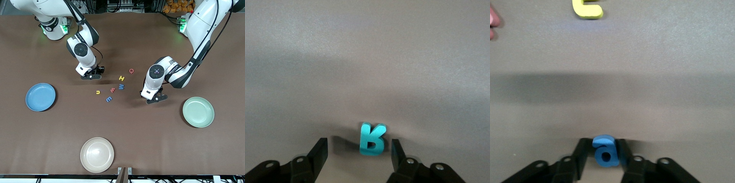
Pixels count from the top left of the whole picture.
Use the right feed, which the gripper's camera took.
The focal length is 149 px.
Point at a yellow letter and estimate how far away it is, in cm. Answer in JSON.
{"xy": [587, 9], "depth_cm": 12.2}
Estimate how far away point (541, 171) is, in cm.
10.2
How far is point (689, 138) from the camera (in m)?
0.148
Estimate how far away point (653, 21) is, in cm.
12.7
